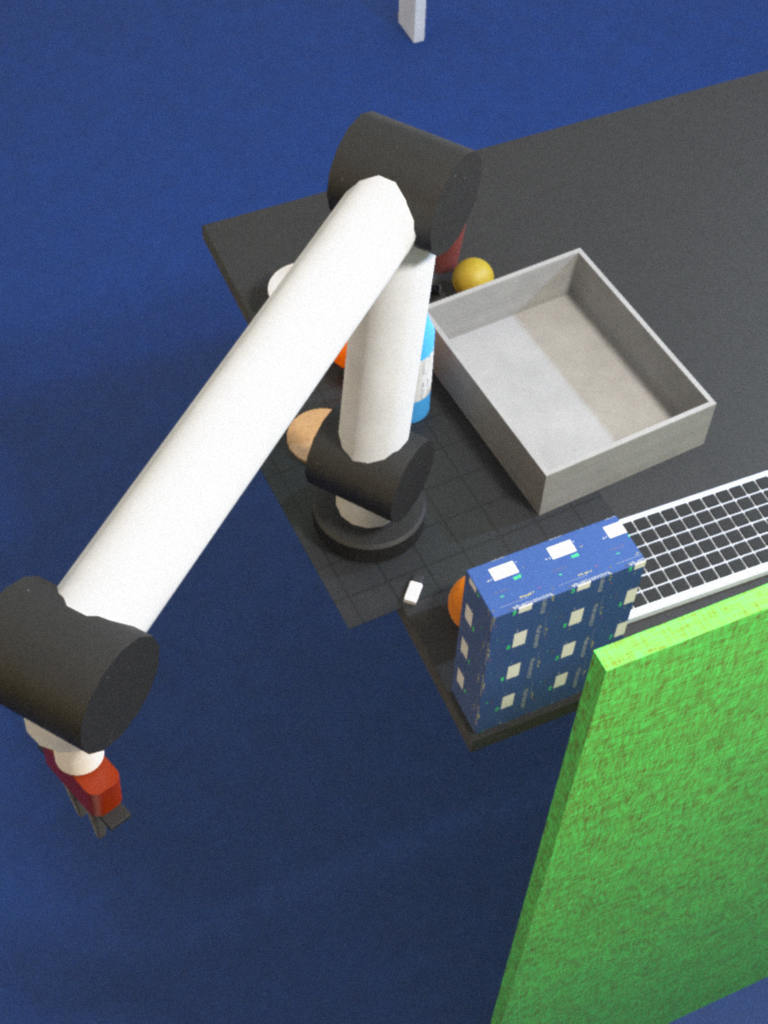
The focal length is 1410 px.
Question: What is the distance between the bin at (565, 380) and the plug at (414, 589), measured point to point? No need to be exact. Tell me briefly.
Answer: Looks like 39 centimetres.

Question: What is the distance between the point at (381, 106) and the point at (105, 384), measured point to point? No need to be exact. Tell me briefly.
Answer: Looks like 114 centimetres.

Question: What is the distance between the box at (542, 621) and the ball at (471, 274), measured point to point? No need to be exact. Tell me briefly.
Answer: Looks like 66 centimetres.

Question: What is the distance between the point at (218, 374) and the point at (225, 832), measured point to point? No need to be exact. Tell me briefly.
Answer: Looks like 141 centimetres.

Question: What is the distance between the point at (333, 530) and the point at (191, 571), measured point to point? No need to be exact. Tell me briefly.
Answer: Looks like 116 centimetres.

